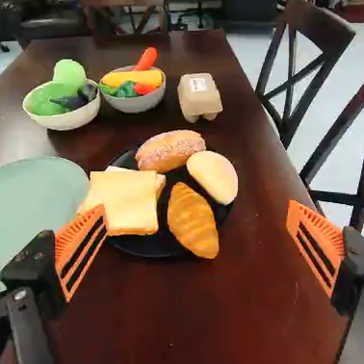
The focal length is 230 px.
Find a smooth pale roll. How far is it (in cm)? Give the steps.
Position in the image: (213, 175)
Edges: (195, 153), (236, 195)
Apparent size = sqrt((236 - 195)^2 + (195 - 153)^2) = 59 px
Actual size: about 10.4 cm
Distance from the camera = focal length * actual size / apparent size = 230 * 10.4 / 59 = 40.5 cm
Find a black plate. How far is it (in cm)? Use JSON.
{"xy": [145, 246], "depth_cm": 34.8}
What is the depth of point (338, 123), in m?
0.570
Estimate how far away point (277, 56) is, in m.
2.542
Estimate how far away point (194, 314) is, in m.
0.293
